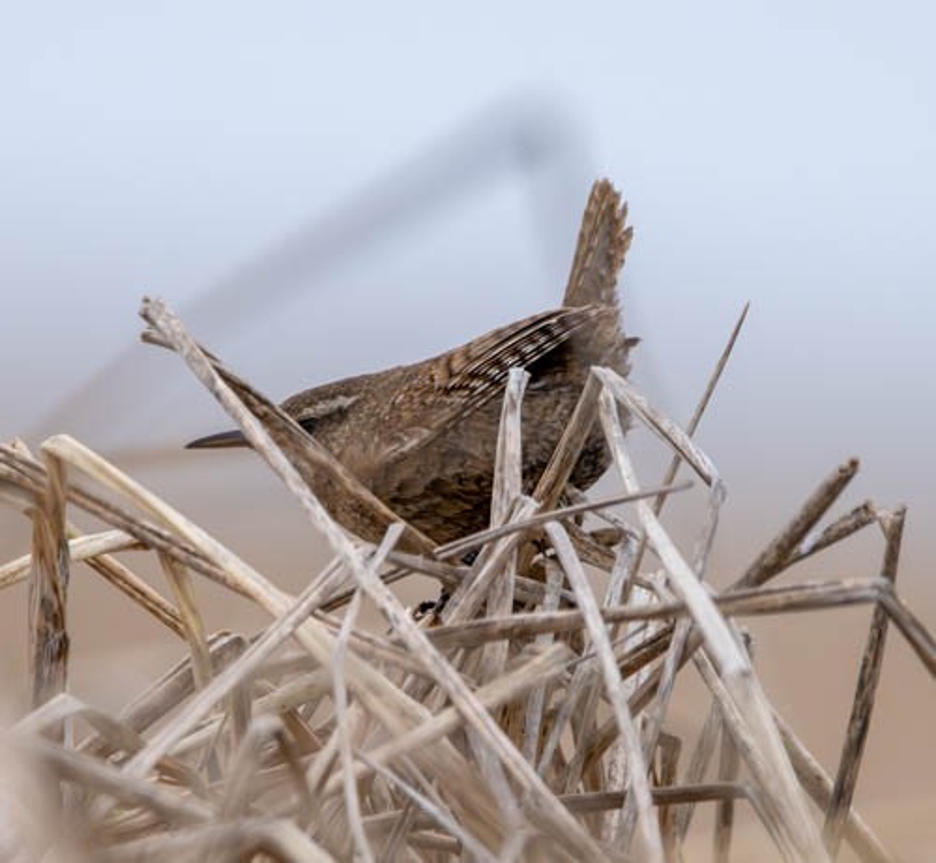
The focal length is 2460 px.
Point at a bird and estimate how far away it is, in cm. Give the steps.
Position in the image: (465, 394)
Edge pixels: (322, 502), (629, 244)
Apparent span = sqrt((629 - 322)**2 + (502 - 244)**2) = 401 px
Physical span ~ 8.6 cm
Depth = focal length * physical span / apparent span = 2460 * 8.6 / 401 = 52.8 cm
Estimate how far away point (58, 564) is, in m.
0.378
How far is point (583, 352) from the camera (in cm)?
53.4
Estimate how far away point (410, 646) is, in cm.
35.4
